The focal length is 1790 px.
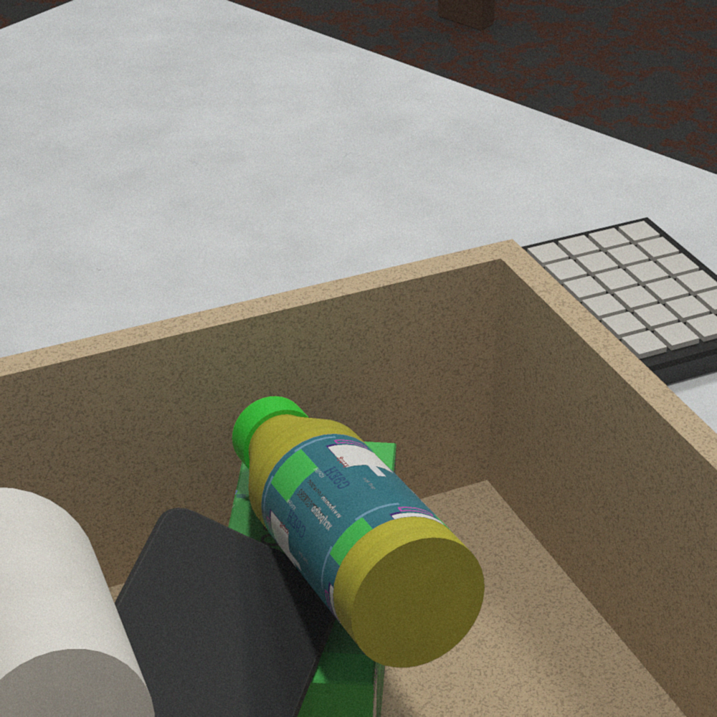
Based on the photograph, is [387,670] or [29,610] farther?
[387,670]

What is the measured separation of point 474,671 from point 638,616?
0.225ft

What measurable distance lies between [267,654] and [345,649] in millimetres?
30

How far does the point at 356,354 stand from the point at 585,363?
99 millimetres

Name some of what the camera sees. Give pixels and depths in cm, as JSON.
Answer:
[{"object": "bottle", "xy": [358, 535], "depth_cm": 57.3}]

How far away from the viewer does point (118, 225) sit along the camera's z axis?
3.314 ft

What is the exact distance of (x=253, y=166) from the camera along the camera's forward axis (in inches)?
42.12

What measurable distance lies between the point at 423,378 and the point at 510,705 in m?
0.147

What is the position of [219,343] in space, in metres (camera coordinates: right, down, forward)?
(-0.055, -0.006, 0.710)

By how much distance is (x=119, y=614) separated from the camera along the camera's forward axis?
0.593m

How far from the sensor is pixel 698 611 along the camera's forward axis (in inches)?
26.19

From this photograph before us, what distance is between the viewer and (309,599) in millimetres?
623

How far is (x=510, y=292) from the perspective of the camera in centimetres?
74.8

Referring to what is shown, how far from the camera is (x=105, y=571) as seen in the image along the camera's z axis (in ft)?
2.448

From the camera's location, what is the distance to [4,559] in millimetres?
565

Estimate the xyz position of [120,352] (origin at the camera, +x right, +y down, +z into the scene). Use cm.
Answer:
(-9.2, -0.2, 69.2)

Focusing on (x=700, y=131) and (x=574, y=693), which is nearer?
(x=574, y=693)

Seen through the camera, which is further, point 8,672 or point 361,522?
point 361,522
